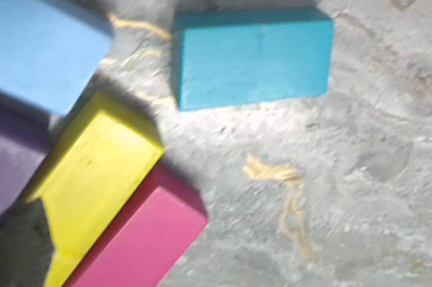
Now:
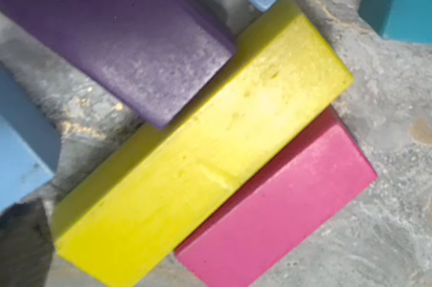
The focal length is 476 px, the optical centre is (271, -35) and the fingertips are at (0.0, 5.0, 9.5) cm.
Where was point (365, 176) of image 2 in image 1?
[197, 220]
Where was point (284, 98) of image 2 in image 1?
[105, 176]
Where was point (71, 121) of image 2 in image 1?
out of view
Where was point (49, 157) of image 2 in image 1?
out of view
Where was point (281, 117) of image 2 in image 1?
[106, 192]
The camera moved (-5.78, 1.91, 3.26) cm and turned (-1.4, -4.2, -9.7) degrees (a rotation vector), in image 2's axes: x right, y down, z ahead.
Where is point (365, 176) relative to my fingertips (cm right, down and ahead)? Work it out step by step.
In image 1: (197, 220)
Lens distortion: small
Corrected for the turn = (197, 220) rotated by (1.4, 4.2, 9.7) degrees = (193, 190)
Shift in x = 193 - 365 = -172 px
Pixels from centre = 193 - 271 = -78 px
Depth = (focal length * move right - pixels from centre * move ahead) / shift = (476 * (-5.78) - (-78) * 3.26) / (-172) = (-2751.28 - (-254.28)) / (-172) = -2497 / (-172) = 14.5 cm
Right of the camera: about 2.9 cm
Down from the camera: about 6.0 cm
Offset = (right, down, depth) - fingertips = (2.9, 6.0, 14.5) - (0.0, 5.0, 9.5) = (2.9, 1.0, 5.0) cm
Between the fingers? no
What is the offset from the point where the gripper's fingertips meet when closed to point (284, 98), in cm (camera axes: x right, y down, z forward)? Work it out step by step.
In image 1: (105, 176)
Lens distortion: small
Corrected for the turn = (105, 176) rotated by (1.4, 4.2, 9.7) degrees = (114, 130)
Shift in x = 114 - 284 = -170 px
Pixels from centre = 114 - 271 = -157 px
Depth = (focal length * move right - pixels from centre * move ahead) / shift = (476 * (-5.78) - (-157) * 3.26) / (-170) = (-2751.28 - (-511.82)) / (-170) = -2239.46 / (-170) = 13.2 cm
Right of the camera: about 0.4 cm
Down from the camera: about 3.5 cm
Offset = (right, down, depth) - fingertips = (0.4, 3.5, 13.2) - (0.0, 5.0, 9.5) = (0.4, -1.5, 3.7) cm
Between the fingers? no
